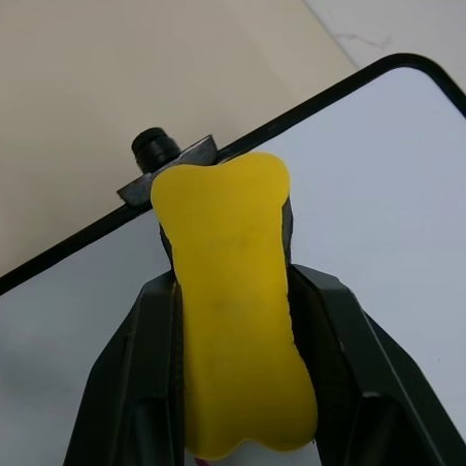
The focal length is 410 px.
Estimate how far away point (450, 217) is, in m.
0.110
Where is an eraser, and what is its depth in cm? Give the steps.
Location: (235, 321)
Endpoints: (217, 165), (252, 440)
Apparent size = sqrt((252 - 217)^2 + (440 - 165)^2) = 277 px
Actual size: about 5.8 cm
Depth = focal length * actual size / apparent size = 410 * 5.8 / 277 = 8.6 cm
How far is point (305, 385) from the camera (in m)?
0.076
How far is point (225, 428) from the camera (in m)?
0.076
